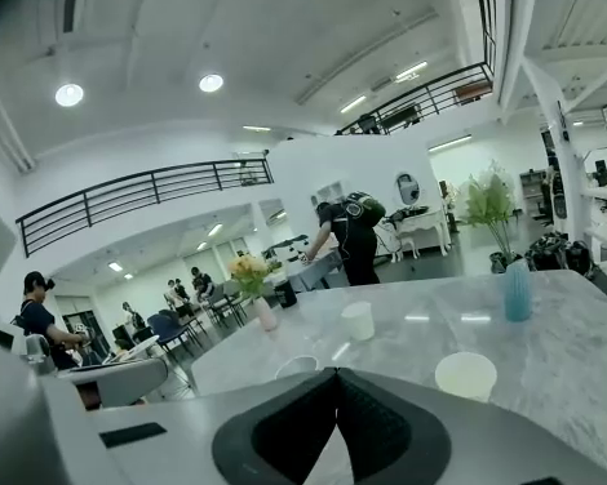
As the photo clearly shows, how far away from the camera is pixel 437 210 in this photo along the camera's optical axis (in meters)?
2.435

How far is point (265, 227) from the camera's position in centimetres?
452.0

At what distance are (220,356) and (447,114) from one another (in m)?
4.924

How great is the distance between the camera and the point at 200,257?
15.015 feet

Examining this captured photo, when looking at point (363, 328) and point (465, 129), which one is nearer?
point (363, 328)

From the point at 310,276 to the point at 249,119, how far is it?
15.621 feet

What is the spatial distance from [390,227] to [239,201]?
3132 mm

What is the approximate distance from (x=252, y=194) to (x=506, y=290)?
4691mm

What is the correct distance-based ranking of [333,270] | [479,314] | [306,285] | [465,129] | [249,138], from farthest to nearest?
[249,138]
[465,129]
[333,270]
[306,285]
[479,314]

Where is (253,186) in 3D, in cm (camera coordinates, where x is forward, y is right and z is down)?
(455.1, -115.7, -130.2)

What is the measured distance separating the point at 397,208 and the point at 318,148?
6.490ft

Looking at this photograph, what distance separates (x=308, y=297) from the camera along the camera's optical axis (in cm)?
85.9

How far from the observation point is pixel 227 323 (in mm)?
3228

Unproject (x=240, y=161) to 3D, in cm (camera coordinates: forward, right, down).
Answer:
(453.0, -148.5, -189.5)

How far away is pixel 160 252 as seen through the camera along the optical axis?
394.7 centimetres

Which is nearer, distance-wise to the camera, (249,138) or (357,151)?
(357,151)

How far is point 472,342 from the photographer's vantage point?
0.229m

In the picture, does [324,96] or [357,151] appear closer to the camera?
[357,151]

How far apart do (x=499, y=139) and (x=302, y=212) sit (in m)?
4.508

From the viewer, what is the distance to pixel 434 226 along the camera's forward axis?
96.67 inches

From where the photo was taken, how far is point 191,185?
378.6 centimetres

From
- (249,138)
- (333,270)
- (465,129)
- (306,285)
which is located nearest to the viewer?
(306,285)

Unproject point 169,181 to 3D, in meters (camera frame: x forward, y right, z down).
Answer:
(3.535, -2.592, -1.233)
